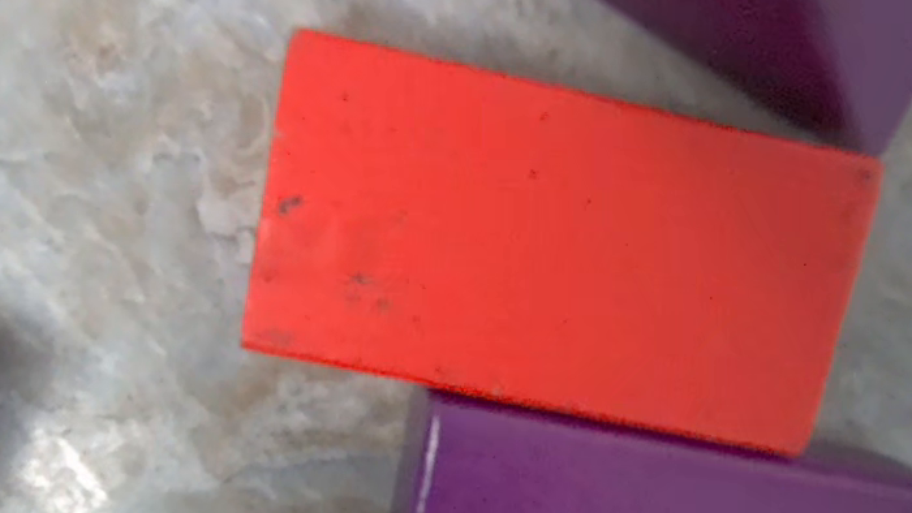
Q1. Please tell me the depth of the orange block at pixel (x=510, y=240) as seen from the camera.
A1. 84 millimeters.

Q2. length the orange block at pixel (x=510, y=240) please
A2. 58 millimeters.

